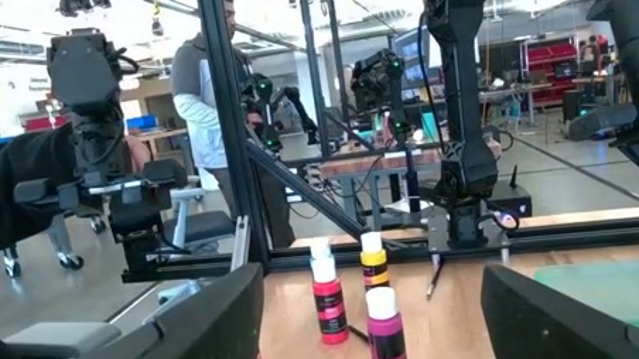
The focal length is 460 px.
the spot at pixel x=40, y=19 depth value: 4.92 m.
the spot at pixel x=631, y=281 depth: 0.47 m.
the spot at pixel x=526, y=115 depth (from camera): 4.99 m.
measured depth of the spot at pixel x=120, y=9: 5.06 m.
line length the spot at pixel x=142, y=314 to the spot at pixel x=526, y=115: 4.29 m.
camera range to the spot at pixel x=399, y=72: 2.11 m.
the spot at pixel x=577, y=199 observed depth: 3.19 m.
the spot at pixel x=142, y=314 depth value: 2.84 m.
